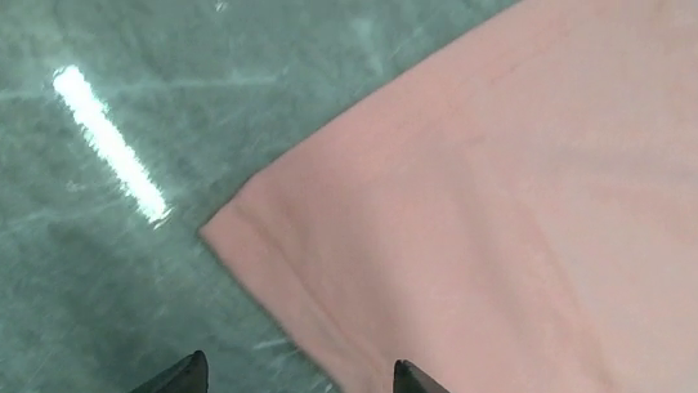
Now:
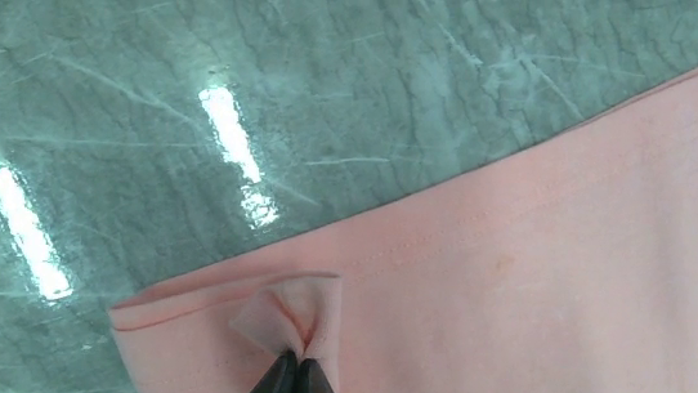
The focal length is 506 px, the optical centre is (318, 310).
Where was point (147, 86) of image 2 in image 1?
out of view
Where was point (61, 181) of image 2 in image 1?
out of view
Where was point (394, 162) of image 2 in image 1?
out of view
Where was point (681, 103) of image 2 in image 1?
out of view
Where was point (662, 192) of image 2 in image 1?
out of view
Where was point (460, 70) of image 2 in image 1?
out of view
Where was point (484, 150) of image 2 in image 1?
out of view
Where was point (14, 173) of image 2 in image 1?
out of view
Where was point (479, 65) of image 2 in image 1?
out of view
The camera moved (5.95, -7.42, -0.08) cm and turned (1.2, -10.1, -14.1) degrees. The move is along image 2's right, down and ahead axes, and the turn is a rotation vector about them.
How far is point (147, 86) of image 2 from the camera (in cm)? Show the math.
Match in image 1: out of view, so can't triangulate
Depth ≈ 16.4 cm
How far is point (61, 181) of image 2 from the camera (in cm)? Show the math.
Match in image 1: out of view, so can't triangulate
Depth ≈ 16.4 cm
